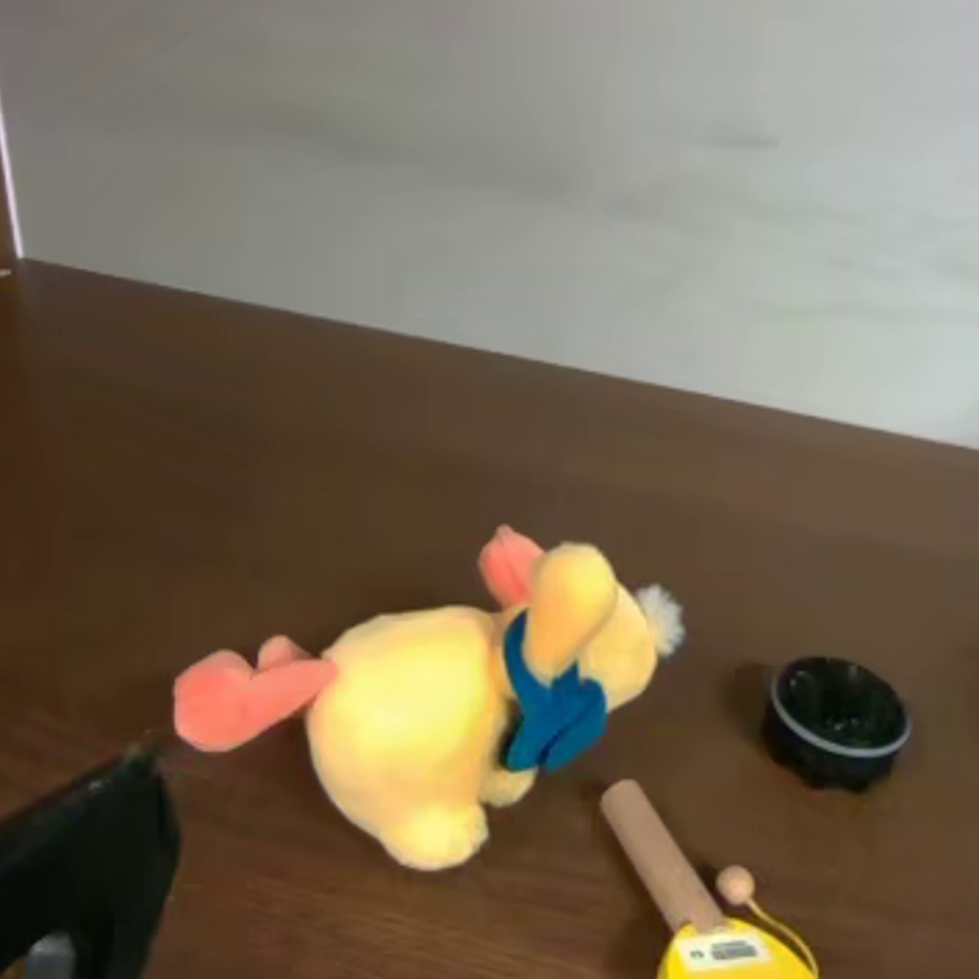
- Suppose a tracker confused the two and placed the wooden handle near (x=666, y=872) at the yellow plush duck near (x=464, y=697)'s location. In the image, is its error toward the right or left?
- left
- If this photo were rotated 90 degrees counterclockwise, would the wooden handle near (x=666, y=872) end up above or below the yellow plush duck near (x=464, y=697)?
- above
